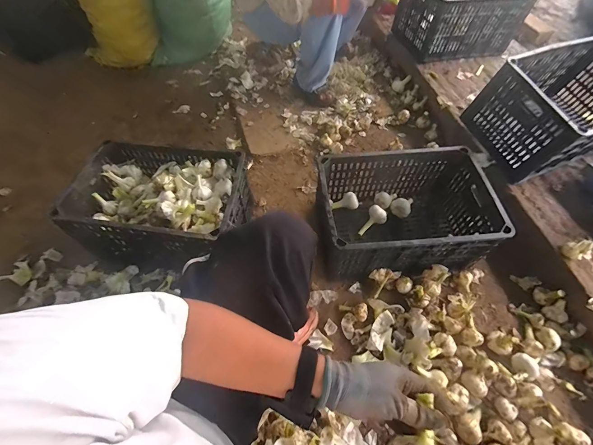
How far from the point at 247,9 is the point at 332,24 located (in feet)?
1.229

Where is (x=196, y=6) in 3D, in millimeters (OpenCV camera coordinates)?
(-501, -1084, 1435)

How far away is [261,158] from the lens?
1138 mm

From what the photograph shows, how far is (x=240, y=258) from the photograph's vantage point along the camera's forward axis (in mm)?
424

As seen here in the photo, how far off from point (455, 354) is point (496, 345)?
0.107 m

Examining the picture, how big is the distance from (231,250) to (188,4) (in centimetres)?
155.2

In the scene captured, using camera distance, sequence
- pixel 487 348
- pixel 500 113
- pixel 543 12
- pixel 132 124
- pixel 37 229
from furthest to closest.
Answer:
pixel 543 12 → pixel 132 124 → pixel 37 229 → pixel 500 113 → pixel 487 348

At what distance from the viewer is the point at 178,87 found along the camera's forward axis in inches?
57.08

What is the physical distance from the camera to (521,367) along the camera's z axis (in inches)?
28.45

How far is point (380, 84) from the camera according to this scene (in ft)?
4.567

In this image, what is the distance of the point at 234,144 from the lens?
1.199m

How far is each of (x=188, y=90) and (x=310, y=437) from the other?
1.506m

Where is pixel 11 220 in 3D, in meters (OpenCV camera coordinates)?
(-1.063, -0.009, 1.064)

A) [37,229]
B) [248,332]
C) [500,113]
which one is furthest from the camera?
[37,229]

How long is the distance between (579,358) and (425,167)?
25.02 inches

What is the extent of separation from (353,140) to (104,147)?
89.2 cm

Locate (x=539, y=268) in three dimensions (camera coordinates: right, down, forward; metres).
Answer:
(0.708, 0.134, 0.833)

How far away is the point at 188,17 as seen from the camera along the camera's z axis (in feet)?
4.815

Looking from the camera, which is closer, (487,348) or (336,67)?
(487,348)

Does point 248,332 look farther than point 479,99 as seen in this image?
No

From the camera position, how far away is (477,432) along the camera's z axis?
0.644m

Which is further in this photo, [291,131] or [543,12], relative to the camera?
[543,12]

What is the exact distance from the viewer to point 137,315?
0.952ft
